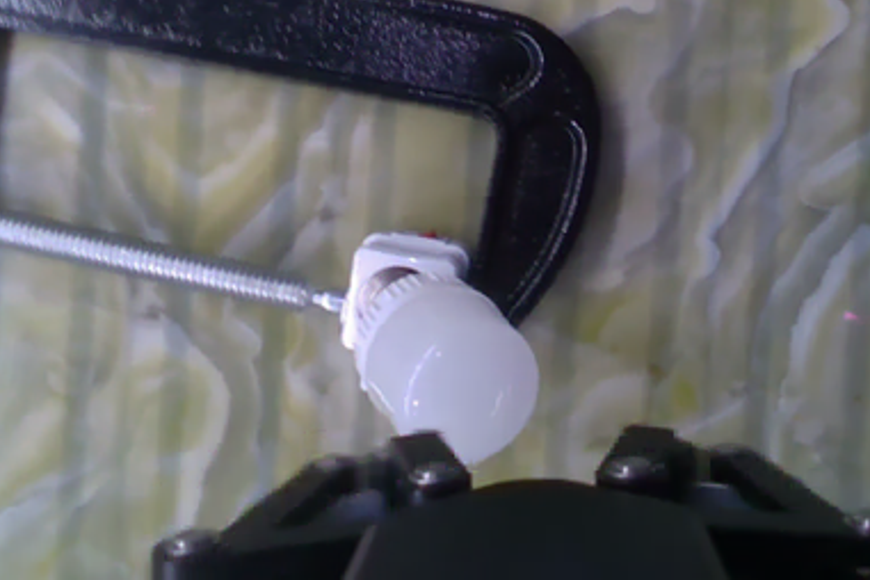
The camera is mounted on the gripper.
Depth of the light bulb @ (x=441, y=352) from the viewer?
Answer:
approx. 12.2 inches
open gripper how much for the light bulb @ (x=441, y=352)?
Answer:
approx. 2.6 inches
